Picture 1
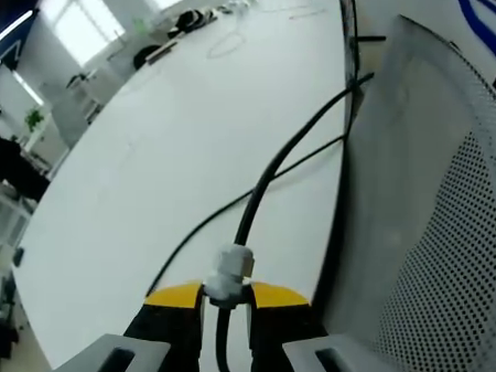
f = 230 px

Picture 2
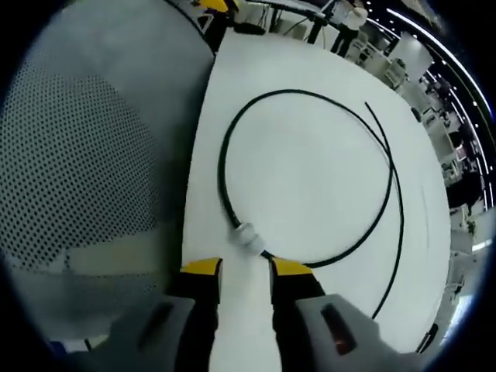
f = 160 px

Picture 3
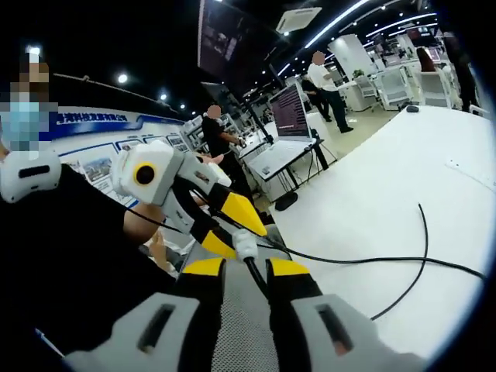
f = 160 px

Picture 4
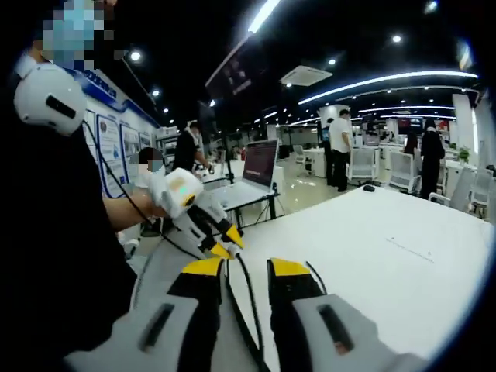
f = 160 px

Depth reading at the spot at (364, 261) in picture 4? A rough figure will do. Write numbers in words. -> thirty-nine centimetres
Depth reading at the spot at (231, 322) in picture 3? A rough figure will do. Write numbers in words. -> nineteen centimetres
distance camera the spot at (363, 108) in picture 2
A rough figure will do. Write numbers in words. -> twenty-eight centimetres
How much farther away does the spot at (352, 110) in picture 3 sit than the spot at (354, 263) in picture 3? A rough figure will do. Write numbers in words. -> two hundred ninety-eight centimetres
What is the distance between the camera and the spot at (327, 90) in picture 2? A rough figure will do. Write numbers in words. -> twenty-seven centimetres
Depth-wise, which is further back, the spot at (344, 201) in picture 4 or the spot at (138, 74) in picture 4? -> the spot at (138, 74) in picture 4
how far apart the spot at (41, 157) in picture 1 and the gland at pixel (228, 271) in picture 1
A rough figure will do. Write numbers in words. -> three hundred fifteen centimetres
